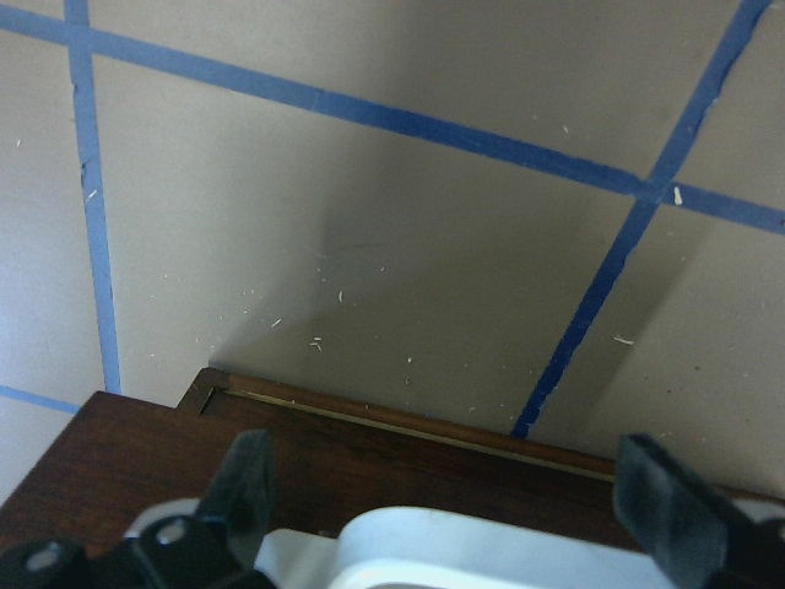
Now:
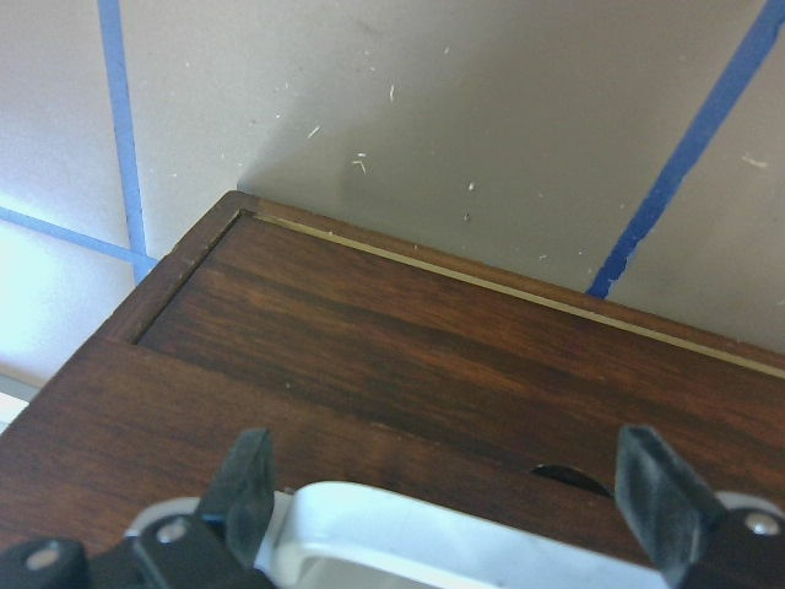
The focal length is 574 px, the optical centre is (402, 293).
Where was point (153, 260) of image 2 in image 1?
hidden
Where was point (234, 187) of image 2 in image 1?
[207, 364]
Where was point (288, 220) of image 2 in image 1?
[256, 393]
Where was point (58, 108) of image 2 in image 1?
[46, 306]
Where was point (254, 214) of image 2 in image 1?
[226, 389]
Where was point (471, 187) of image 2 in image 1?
[409, 360]
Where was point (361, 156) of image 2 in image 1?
[317, 339]
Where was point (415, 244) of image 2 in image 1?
[366, 404]
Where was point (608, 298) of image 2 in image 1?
[528, 438]
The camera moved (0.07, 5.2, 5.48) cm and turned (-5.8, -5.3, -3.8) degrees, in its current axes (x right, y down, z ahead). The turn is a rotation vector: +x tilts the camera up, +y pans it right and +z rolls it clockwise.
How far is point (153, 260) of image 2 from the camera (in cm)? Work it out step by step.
Same point in image 1: hidden, so can't triangulate
Depth by eye ≈ 32.9 cm
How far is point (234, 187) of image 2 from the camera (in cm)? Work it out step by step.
Same point in image 1: (207, 364)
Lens distortion: small
With the camera's turn undone = (207, 364) rotated by (5.8, 5.3, 3.8) degrees = (263, 294)
Shift in y = 294 - 187 = 107 px
Pixels from centre = 294 - 293 = 1 px
Depth = (focal length · move down - pixels from centre · move ahead) / shift = (574 · 5.2 - 1 · 5.48) / 107 = (2984.8 - 5.48) / 107 = 2979.32 / 107 = 27.8 cm
